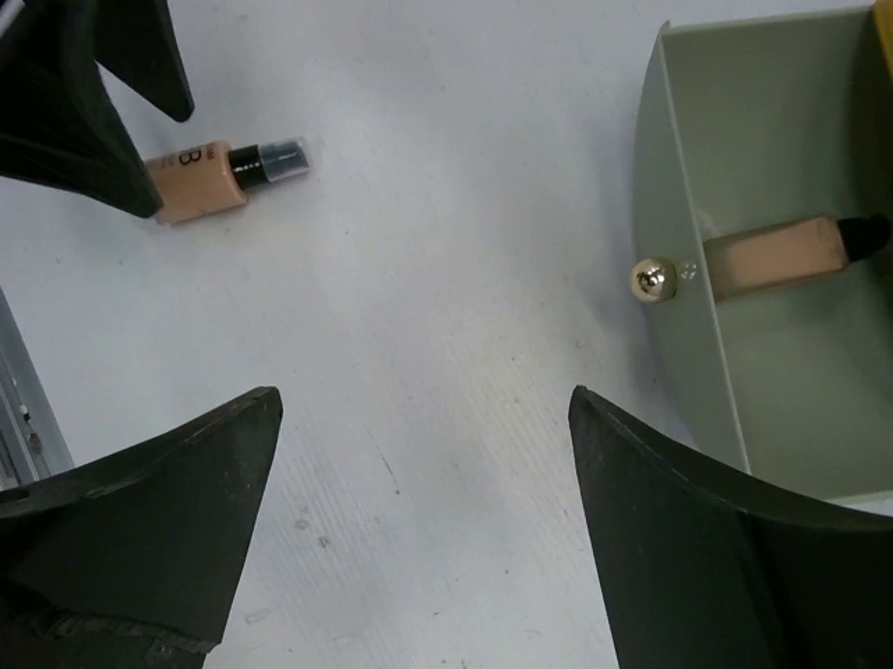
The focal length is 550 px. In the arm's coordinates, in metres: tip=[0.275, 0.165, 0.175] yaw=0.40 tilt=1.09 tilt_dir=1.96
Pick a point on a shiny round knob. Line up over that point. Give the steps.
Shiny round knob: pixel (652, 279)
Spot straight below the gripper: (430, 429)
Offset right in the image ≈ 0.105 m
Offset up in the image ≈ 0.069 m
Image right, in the arm's axes = (cos(yaw), sin(yaw)) = (cos(0.40), sin(0.40)) = (0.921, 0.389)
Image up, in the arm's axes = (-sin(yaw), cos(yaw)) = (-0.389, 0.921)
Move = offset right · image right + offset up · image up = 0.105 · (0.921, 0.389) + 0.069 · (-0.389, 0.921) = (0.070, 0.104) m
Goal = tip + move = (0.275, 0.165) + (0.070, 0.104) = (0.345, 0.269) m
Distance to move = √(0.070² + 0.104²) = 0.125 m
Already lined up (within 0.02 m)? 0.125 ≥ 0.02, so no
